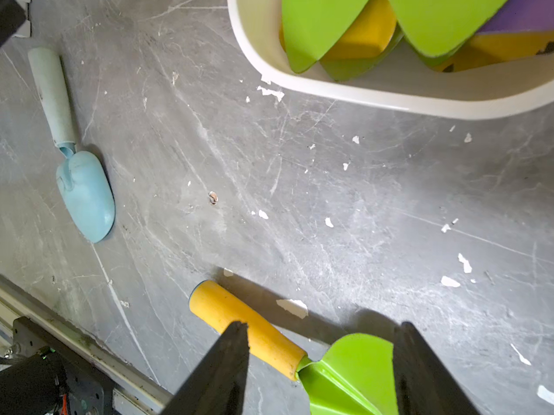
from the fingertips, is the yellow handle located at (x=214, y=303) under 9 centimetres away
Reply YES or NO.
NO
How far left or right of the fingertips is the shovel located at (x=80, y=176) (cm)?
With respect to the gripper tips, the lateral displacement of the shovel located at (x=80, y=176) is 23.8 centimetres left.
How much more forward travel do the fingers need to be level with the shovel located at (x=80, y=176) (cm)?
Along the tool axis, the shovel located at (x=80, y=176) sits beyond the tool tip by 19.9 centimetres.
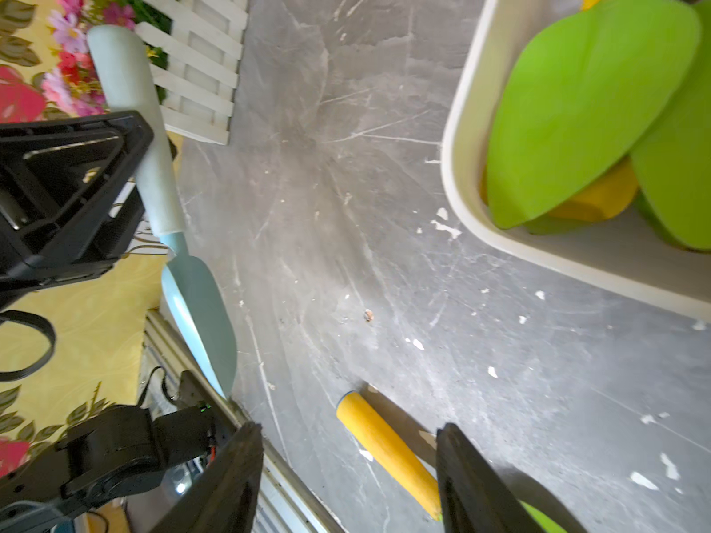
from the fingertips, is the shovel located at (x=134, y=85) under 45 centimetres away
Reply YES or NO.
YES
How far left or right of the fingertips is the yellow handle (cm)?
With respect to the gripper tips, the lateral displacement of the yellow handle is 1.4 centimetres right.
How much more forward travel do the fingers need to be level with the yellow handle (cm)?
Along the tool axis, the yellow handle sits beyond the tool tip by 9.8 centimetres.
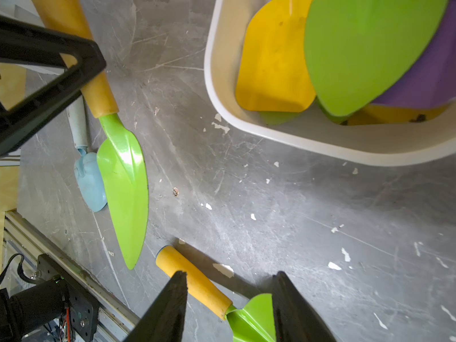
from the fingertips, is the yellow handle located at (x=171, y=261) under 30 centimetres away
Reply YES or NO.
YES
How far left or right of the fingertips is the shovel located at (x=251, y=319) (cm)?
With respect to the gripper tips, the lateral displacement of the shovel located at (x=251, y=319) is 2.3 centimetres right.
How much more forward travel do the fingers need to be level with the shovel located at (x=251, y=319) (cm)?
Along the tool axis, the shovel located at (x=251, y=319) sits beyond the tool tip by 3.9 centimetres.
